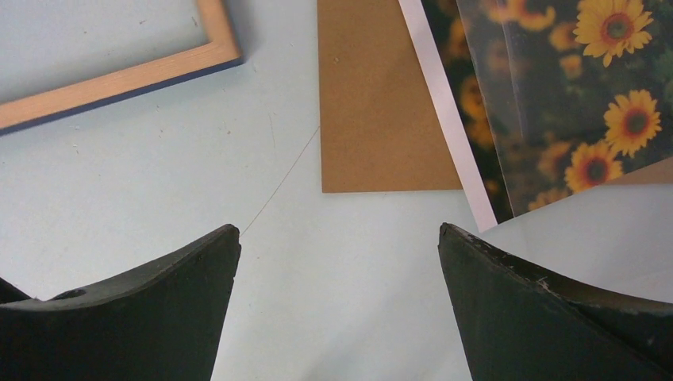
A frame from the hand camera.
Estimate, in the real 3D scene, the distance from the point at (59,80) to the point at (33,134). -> 4.5 cm.
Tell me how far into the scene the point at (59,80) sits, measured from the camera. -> 24.8 cm.
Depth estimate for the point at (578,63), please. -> 26.5 cm.
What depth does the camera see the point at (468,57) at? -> 26.1 cm.
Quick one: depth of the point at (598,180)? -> 27.2 cm.
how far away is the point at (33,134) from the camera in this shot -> 25.0 cm.
